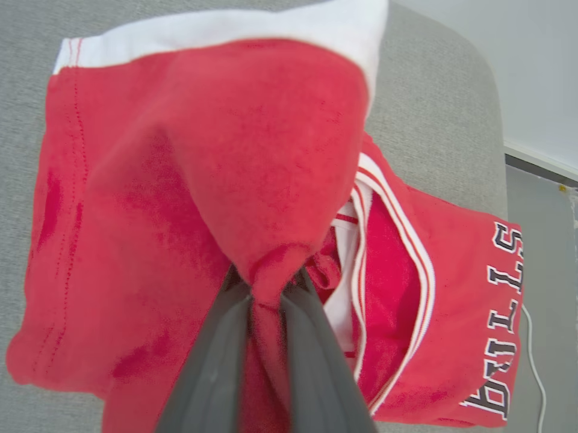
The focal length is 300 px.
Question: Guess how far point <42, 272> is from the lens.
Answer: 14.5 cm

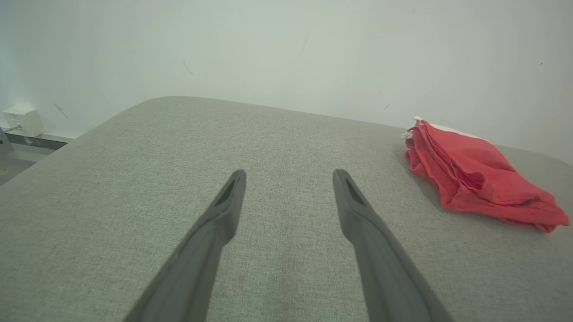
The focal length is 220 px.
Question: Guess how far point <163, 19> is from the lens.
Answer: 53.7 cm

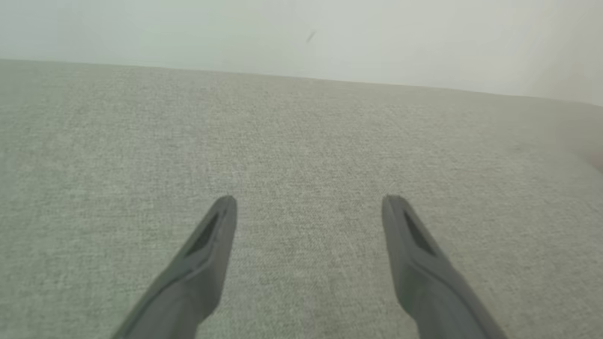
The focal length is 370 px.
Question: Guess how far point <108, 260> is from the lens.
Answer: 13.1 cm

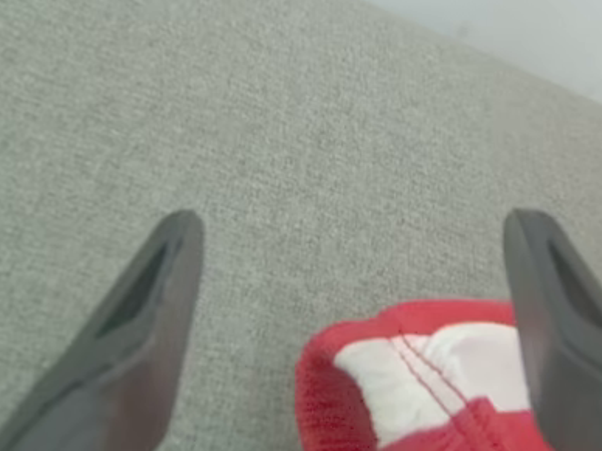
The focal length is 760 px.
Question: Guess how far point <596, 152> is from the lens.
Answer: 29.8 cm

